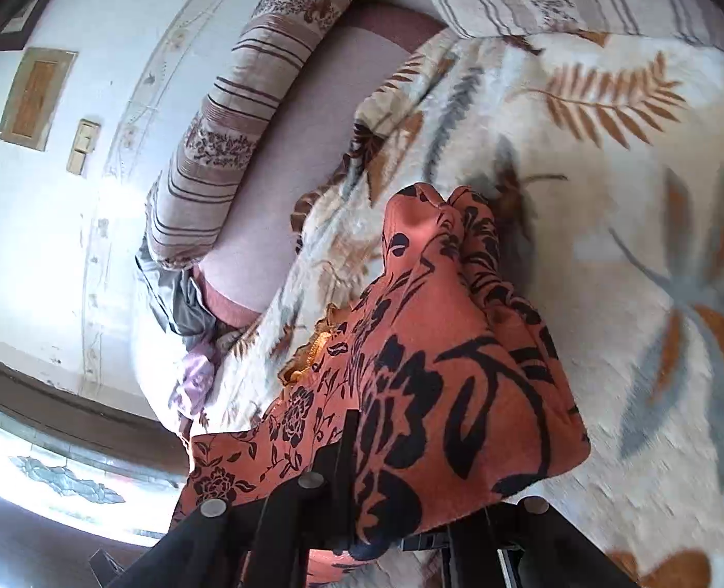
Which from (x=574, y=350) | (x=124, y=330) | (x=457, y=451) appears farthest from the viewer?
(x=124, y=330)

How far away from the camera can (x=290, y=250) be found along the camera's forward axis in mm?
624

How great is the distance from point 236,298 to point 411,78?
0.563m

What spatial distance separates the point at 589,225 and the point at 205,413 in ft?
2.948

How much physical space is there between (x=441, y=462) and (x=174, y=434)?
4.960 ft

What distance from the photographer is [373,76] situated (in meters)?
0.470

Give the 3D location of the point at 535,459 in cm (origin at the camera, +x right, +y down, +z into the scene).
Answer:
(3.6, 3.3, 5.2)

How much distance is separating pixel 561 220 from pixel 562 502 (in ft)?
0.576

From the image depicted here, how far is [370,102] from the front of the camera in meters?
0.444

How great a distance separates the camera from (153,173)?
712mm

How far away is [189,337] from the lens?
0.707 meters

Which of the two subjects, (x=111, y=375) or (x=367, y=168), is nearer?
(x=367, y=168)

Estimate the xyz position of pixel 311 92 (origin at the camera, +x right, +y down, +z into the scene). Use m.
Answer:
(-0.091, -0.368, 0.488)

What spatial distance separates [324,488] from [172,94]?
0.937 metres

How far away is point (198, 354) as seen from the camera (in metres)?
0.697

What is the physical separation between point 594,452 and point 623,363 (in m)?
0.048

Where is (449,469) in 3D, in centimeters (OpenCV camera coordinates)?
(1.9, 3.7, 5.8)

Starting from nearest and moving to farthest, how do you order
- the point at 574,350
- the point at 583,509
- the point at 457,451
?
the point at 457,451, the point at 583,509, the point at 574,350

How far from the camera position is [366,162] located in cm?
48.1

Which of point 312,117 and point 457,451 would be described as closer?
point 457,451

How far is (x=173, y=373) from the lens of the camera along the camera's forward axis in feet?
2.509

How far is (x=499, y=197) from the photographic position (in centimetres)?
24.0
